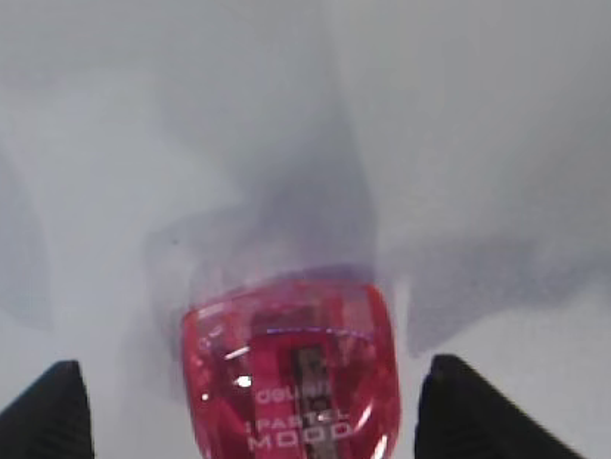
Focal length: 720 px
Query: Distance between the surface at (549,406) and the red pencil sharpener seen at (290,396) please
In cm, please. No need to be exact.
Result: 6
Query: Determine whether the surface at (412,43) is positioned at a distance of less than 8.5 centimetres from the camera. Write 1 for yes and 0 for no.
Result: 0
Query: Now find how far the surface at (568,186) is from the surface at (353,179). In cm, please. No need to be exact.
Result: 4
Query: At what distance from the camera does the red pencil sharpener seen at (290,396) appear? In cm, please. No need to be exact.
Result: 12
Query: what is distance between the surface at (412,43) and the surface at (320,214)
In cm, please. No need to be exact.
Result: 3
Query: Has the surface at (406,50) got more than 5 centimetres of space between it and the camera? Write 1 for yes and 0 for no.
Result: 1
Query: Estimate how far from the lens the surface at (549,406) is. In cm, please. No need to be exact.
Result: 15
